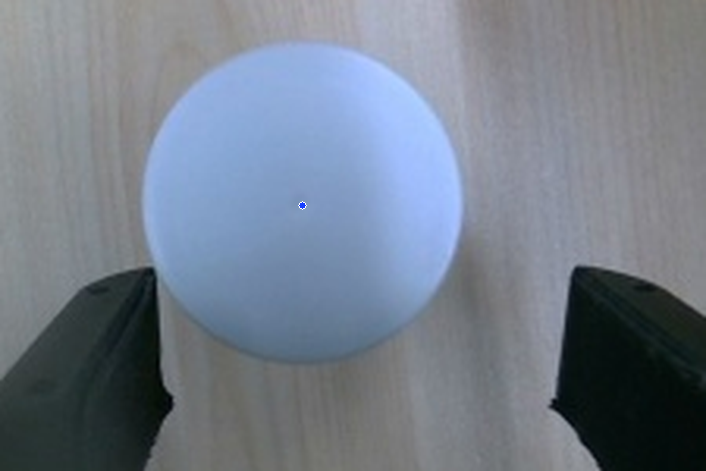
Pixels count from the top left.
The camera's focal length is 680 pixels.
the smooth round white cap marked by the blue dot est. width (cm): 4.0
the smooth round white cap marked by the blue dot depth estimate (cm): 8.4
